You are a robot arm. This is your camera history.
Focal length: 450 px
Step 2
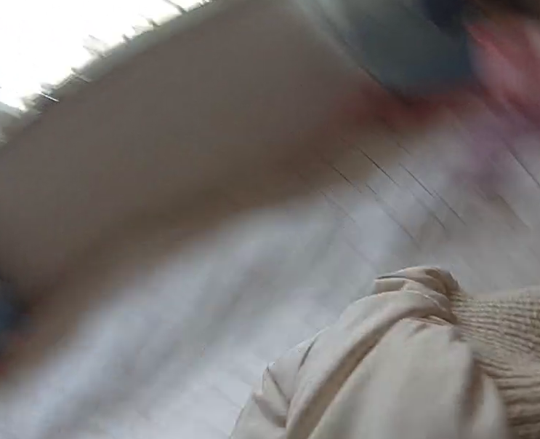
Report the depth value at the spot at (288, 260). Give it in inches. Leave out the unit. 21.4
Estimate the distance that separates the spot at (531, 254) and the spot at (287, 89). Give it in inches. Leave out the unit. 24.8
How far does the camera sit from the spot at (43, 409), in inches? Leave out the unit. 21.5
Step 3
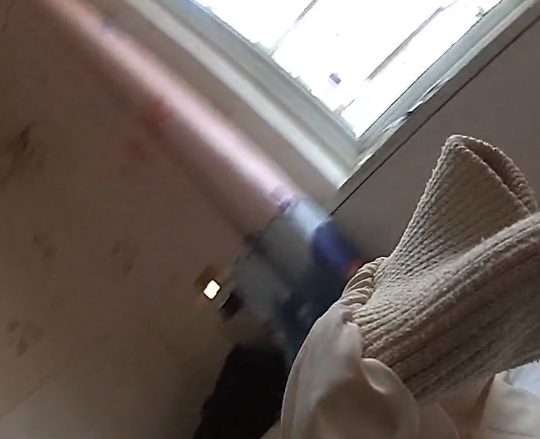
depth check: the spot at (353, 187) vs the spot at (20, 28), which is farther spot at (20, 28)
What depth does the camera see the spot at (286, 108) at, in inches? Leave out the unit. 44.1
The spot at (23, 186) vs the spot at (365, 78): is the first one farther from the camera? Yes.
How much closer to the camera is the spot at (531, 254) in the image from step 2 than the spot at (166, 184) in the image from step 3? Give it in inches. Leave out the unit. 25.2
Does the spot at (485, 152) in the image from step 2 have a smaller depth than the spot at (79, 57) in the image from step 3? Yes.
